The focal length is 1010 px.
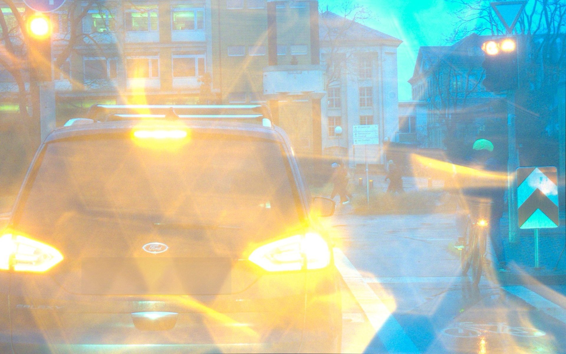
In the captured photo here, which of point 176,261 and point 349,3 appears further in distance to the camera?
point 349,3

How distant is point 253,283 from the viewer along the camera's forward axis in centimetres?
471

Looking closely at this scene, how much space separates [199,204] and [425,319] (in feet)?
26.6

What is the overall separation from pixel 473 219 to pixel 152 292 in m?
8.29

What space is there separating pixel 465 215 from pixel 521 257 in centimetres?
84

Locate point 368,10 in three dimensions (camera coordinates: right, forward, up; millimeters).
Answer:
(1370, 15763, 2531)

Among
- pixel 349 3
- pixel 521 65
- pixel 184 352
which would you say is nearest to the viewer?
pixel 184 352

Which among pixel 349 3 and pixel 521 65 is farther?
pixel 349 3

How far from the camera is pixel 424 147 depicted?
12.6 m

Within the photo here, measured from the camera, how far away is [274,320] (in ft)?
15.7

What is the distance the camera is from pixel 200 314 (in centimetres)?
470

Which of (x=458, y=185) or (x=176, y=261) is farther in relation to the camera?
(x=458, y=185)

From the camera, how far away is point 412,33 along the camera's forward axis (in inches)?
617

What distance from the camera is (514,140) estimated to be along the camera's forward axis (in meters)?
12.5

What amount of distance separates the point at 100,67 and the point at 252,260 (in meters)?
8.48

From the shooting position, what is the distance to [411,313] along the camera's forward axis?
12.5m

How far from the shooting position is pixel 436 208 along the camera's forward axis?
1269 centimetres

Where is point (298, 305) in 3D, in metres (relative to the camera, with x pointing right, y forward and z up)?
(0.08, 4.74, -0.62)

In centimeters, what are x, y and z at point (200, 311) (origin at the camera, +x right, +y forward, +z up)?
(-38, 472, -64)

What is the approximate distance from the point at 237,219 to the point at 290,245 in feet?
0.92

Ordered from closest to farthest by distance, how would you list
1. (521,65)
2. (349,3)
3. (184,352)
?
(184,352)
(521,65)
(349,3)

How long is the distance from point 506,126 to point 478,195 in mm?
915

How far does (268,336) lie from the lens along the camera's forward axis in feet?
15.6
